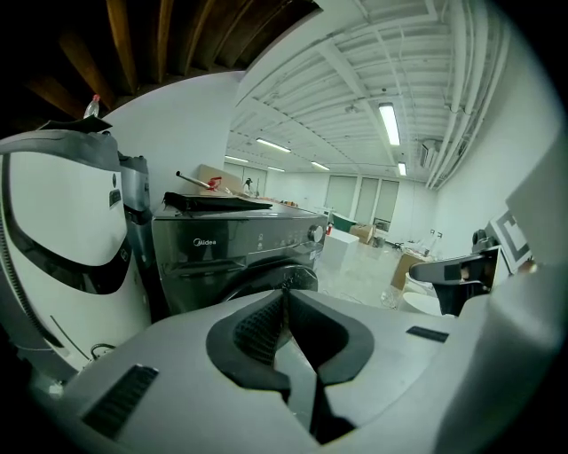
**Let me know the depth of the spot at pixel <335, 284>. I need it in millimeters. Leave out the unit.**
2010

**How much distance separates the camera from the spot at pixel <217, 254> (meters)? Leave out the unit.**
0.286

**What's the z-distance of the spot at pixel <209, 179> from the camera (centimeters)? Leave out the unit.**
135.4

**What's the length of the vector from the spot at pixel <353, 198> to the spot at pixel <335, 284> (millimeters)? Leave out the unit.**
5298

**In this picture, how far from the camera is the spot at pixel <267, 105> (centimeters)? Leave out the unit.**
219.0

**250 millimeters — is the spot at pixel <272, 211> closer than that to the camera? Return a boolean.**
False

